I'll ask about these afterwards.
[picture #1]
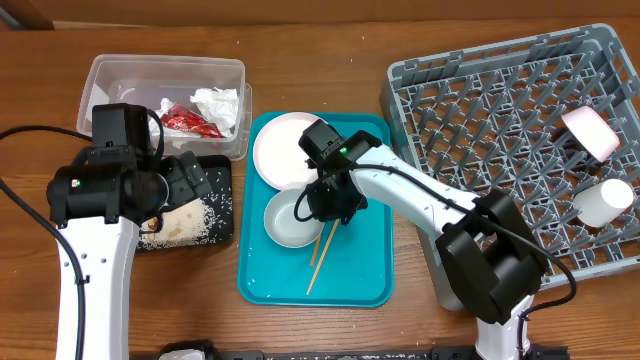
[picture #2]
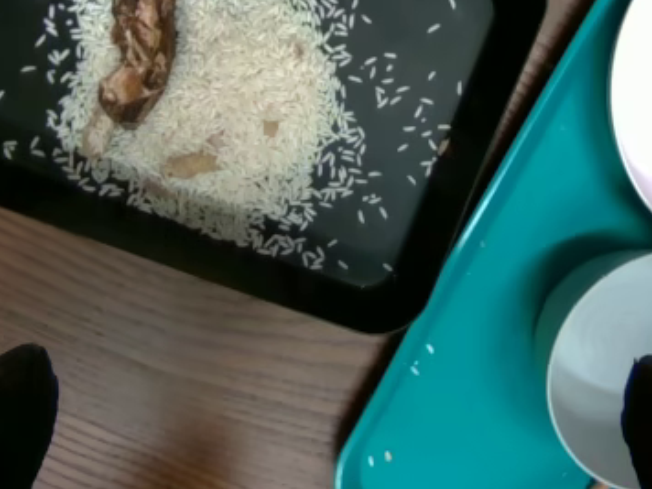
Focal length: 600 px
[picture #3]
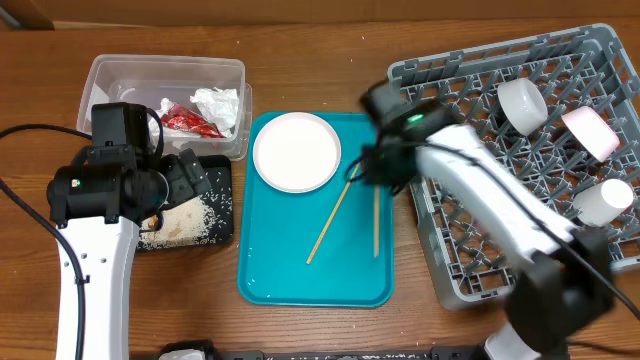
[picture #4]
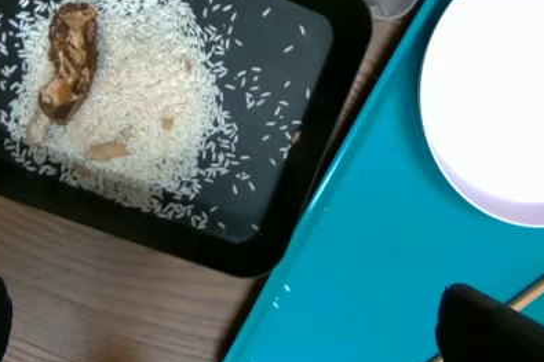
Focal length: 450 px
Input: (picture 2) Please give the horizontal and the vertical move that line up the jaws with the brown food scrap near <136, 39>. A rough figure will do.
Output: left 0.09 m, up 0.01 m
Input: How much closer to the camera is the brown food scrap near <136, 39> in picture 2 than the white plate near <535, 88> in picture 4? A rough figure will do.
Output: 0.05 m
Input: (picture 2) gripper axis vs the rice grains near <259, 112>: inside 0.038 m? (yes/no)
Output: no
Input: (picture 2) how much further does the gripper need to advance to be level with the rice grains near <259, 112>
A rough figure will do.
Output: around 0.20 m
